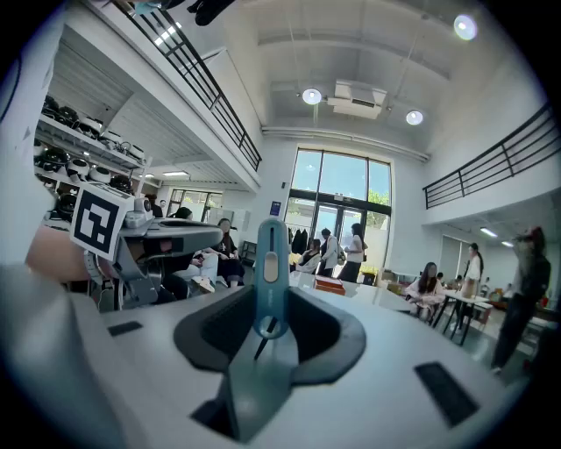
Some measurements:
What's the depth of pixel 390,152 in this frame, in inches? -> 129.9 in.
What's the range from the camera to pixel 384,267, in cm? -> 328.0 cm.
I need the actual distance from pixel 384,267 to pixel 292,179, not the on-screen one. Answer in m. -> 4.062 m.
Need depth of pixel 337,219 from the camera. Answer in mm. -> 3924 mm.
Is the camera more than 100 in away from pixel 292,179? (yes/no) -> Yes.
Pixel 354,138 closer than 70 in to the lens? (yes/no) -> No.
